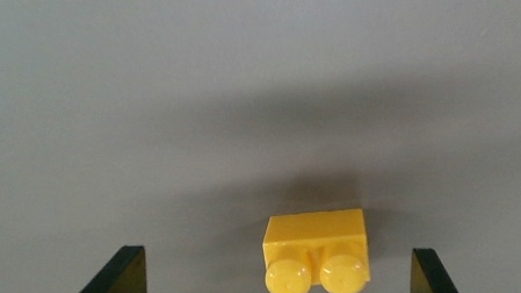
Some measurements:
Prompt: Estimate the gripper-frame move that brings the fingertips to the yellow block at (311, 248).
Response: right: 0.5 in, down: 1.8 in and forward: 4.2 in

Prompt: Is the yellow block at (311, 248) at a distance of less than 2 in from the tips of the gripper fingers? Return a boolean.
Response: false

